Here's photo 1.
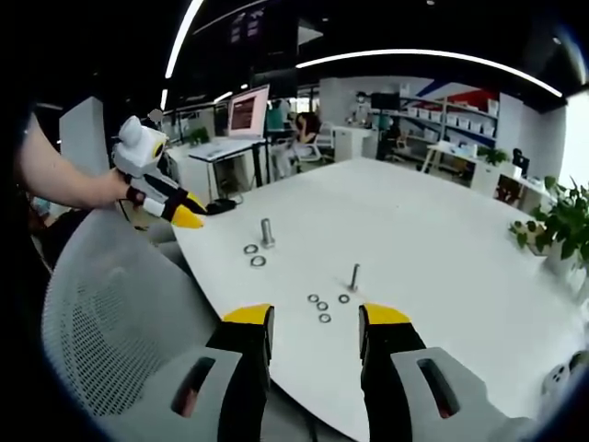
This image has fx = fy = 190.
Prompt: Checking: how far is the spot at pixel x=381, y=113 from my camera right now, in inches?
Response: ~131.7 inches

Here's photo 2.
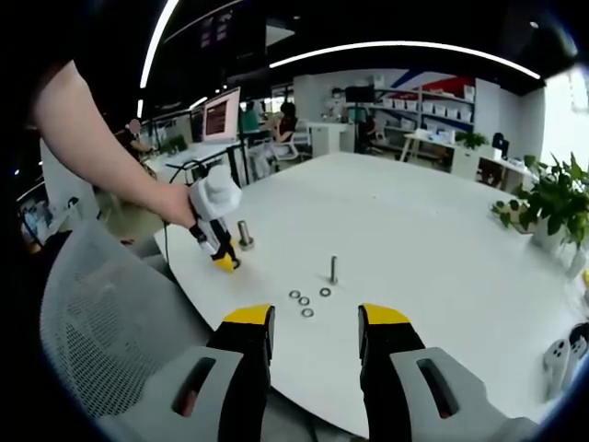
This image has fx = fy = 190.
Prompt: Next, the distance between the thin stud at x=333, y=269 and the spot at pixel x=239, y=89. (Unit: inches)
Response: ~29.7 inches

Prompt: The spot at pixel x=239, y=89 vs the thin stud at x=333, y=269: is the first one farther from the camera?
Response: yes

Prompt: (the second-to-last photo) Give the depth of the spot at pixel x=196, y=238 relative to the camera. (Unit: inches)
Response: ~18.1 inches

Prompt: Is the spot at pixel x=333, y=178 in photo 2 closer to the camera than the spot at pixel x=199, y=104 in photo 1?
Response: yes

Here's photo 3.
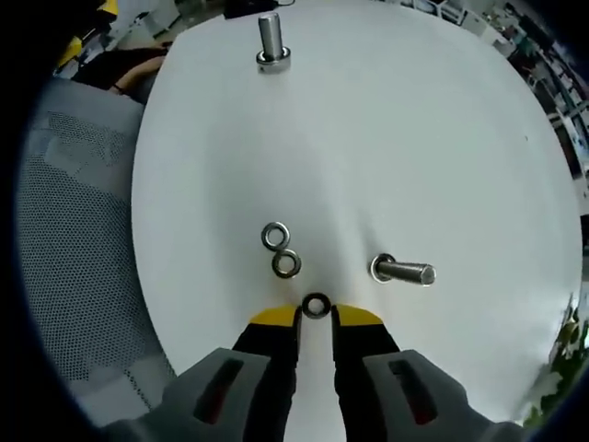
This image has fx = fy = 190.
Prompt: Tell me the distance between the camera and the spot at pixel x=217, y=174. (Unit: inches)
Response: ~5.5 inches

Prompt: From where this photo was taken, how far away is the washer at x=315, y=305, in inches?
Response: ~4.8 inches

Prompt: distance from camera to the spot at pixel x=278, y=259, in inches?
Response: ~5.0 inches

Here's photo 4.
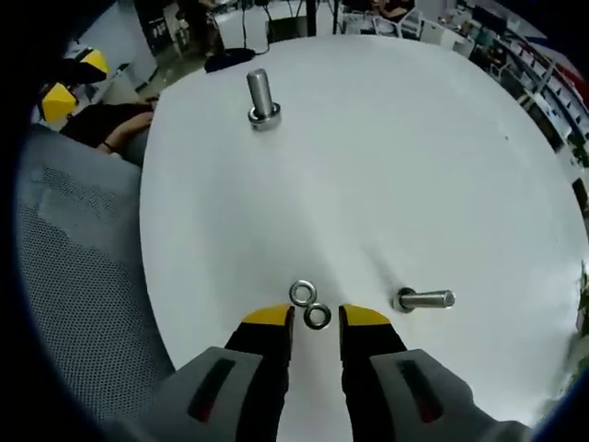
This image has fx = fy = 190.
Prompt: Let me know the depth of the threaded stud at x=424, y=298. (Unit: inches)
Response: ~3.5 inches

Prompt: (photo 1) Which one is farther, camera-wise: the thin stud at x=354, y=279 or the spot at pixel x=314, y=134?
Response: the spot at pixel x=314, y=134

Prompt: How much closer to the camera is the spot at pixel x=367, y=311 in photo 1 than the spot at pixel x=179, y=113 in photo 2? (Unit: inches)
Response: 155.0 inches

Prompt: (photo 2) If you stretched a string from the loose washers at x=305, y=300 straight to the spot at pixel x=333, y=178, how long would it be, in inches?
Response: ~23.2 inches

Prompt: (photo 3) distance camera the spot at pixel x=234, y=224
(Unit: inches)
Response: ~5.2 inches

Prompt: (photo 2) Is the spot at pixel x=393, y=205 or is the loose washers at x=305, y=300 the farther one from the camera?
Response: the spot at pixel x=393, y=205

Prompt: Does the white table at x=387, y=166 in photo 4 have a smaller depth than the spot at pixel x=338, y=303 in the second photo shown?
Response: yes

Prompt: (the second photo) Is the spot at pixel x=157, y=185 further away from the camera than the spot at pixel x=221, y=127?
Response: no

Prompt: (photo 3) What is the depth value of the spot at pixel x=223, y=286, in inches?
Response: ~4.9 inches

